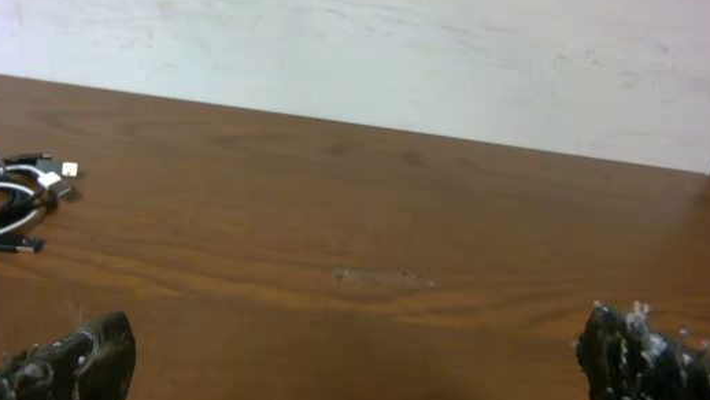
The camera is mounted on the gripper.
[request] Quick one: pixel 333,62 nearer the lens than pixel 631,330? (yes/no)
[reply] No.
